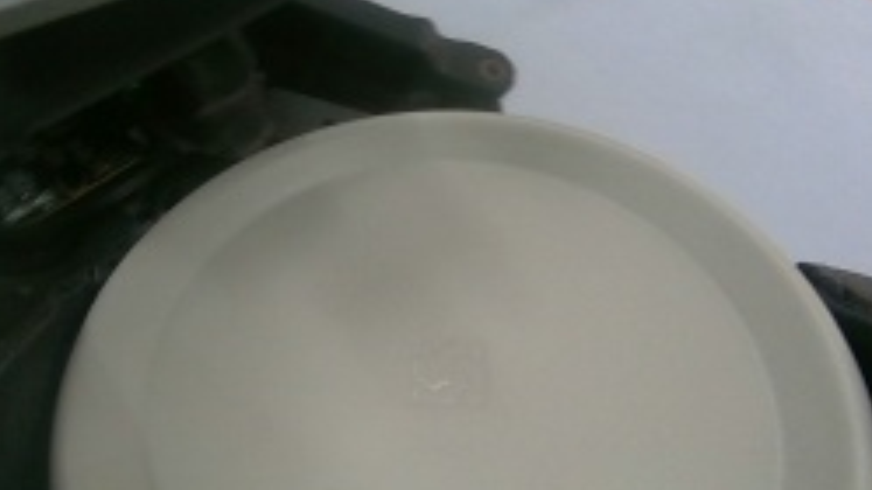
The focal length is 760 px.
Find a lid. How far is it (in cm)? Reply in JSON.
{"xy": [467, 432], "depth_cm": 7.1}
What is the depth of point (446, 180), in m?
0.087
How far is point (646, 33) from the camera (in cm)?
38.3
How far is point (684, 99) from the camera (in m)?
0.348
